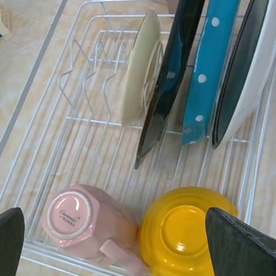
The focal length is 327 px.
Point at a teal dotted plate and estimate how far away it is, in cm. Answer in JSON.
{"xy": [211, 62], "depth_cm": 28.5}
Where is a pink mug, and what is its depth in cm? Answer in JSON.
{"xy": [86, 220], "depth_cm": 31.0}
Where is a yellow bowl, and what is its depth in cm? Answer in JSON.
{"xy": [184, 235], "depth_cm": 34.0}
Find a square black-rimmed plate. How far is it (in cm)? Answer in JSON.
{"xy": [173, 70], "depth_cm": 24.5}
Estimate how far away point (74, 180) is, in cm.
49.0
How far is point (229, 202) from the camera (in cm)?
37.9
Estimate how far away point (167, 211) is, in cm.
36.0
